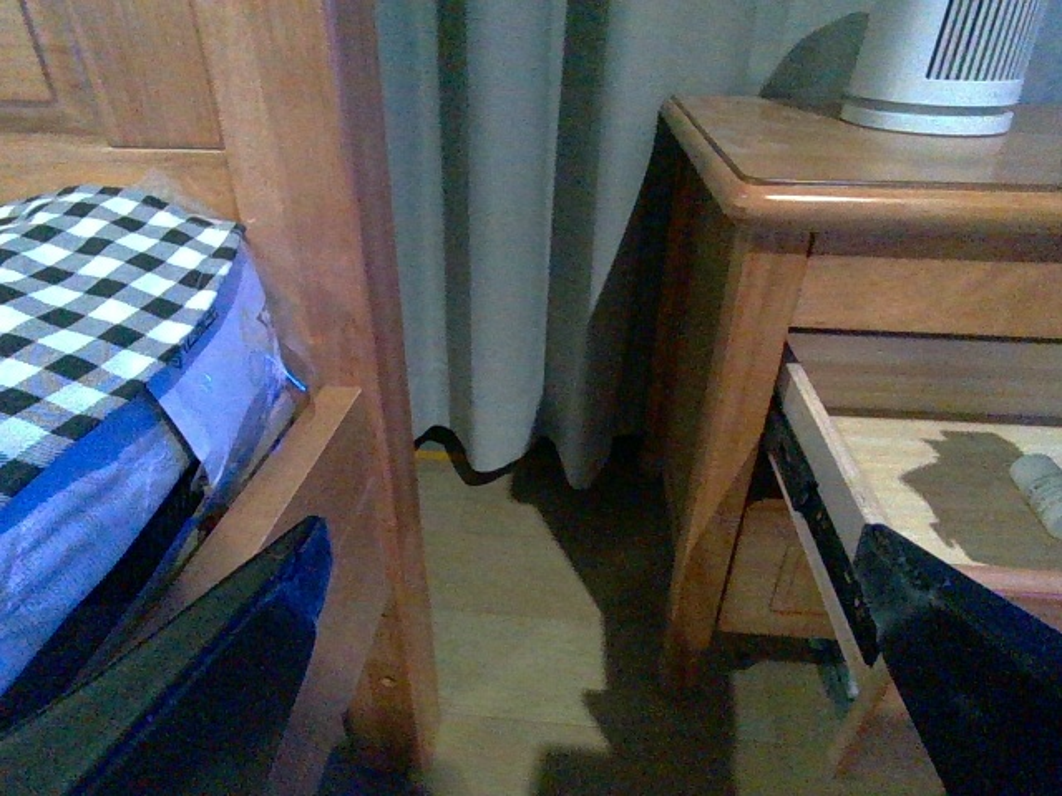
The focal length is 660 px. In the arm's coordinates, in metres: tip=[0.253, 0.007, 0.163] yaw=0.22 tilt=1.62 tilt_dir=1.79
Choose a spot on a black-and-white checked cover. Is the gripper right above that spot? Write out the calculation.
Black-and-white checked cover: pixel (102, 317)
Going straight down, the gripper lands: below the picture
Gap right in the picture ≈ -0.164 m
Gap up in the picture ≈ 0.146 m
Picture right, in the arm's axes = (cos(yaw), sin(yaw)) = (cos(0.22), sin(0.22)) = (0.976, 0.218)
Picture up, in the arm's axes = (-sin(yaw), cos(yaw)) = (-0.218, 0.976)
Move = gap right × picture right + gap up × picture up = -0.164 × (0.976, 0.218) + 0.146 × (-0.218, 0.976) = (-0.192, 0.107) m
Target = tip + move = (0.253, 0.007) + (-0.192, 0.107) = (0.061, 0.114) m
Length of the move = √((-0.192)² + 0.107²) = 0.220 m
Lined up (within 0.02 m)? 0.220 ≥ 0.02, so no
